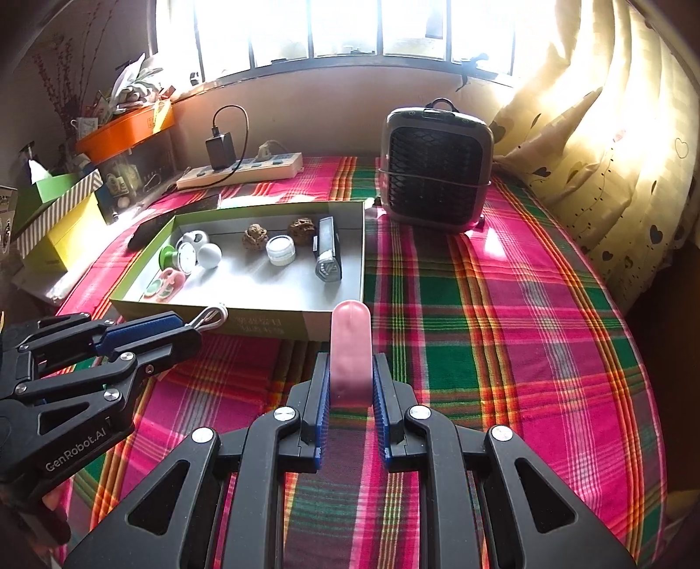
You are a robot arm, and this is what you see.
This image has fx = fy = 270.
The photo places the heater located at column 435, row 169 at a depth of 0.234 m.
Comparing how far the plaid cloth located at column 503, row 350 and the pink case located at column 351, row 350 are from the camera, the nearer is the pink case.
For the pink case located at column 351, row 350, the width is 0.017 m.
The z-distance from the camera to the power strip located at column 241, row 171 is 0.411 m.
The estimated length of the pink case located at column 351, row 350 is 0.047 m.
